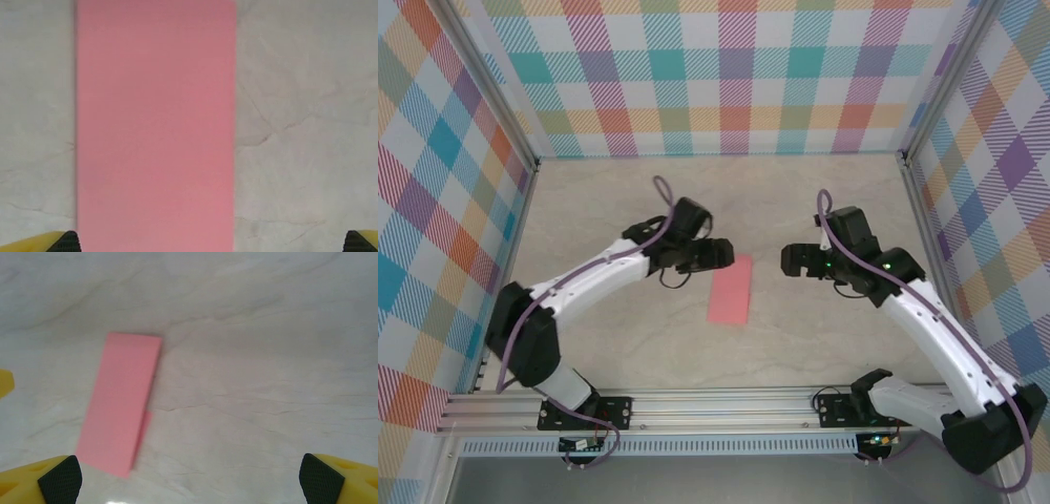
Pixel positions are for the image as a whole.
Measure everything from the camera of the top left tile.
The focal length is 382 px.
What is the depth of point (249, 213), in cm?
26.7
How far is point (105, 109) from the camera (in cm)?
22.0
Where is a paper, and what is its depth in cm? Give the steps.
Position in the image: (155, 153)
Edges: (76, 155), (233, 155)
Apparent span = 233 - 76 = 157 px
Actual span ≈ 10.2 cm
Depth = focal length * actual span / apparent span = 382 * 10.2 / 157 = 24.8 cm
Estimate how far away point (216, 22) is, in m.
0.250
